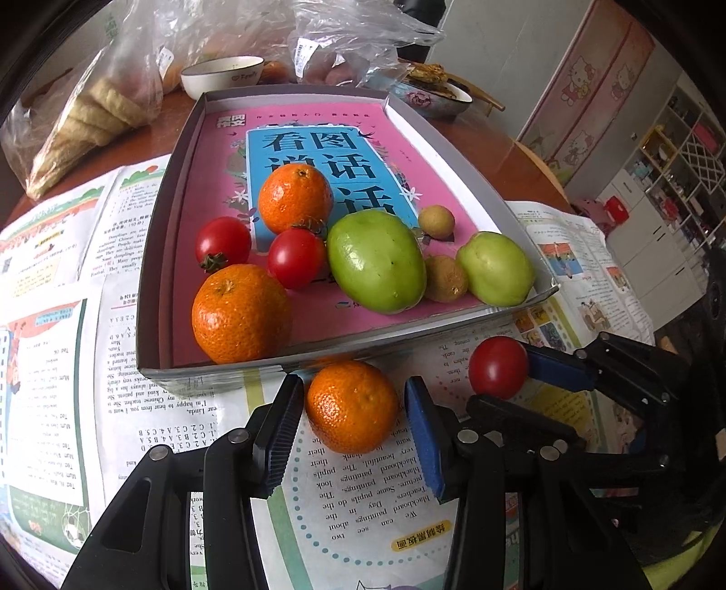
* **d(the shallow grey box near (x=150, y=253), the mandarin near (x=351, y=406)) (millimetres):** 114
* **the point at (x=543, y=375)/the mandarin near (x=351, y=406) farther from lens:** point at (x=543, y=375)
* **the shallow grey box near (x=150, y=253) camera range (millimetres):** 104
* **viewer distance to the point at (x=167, y=454) (millimetres):** 62
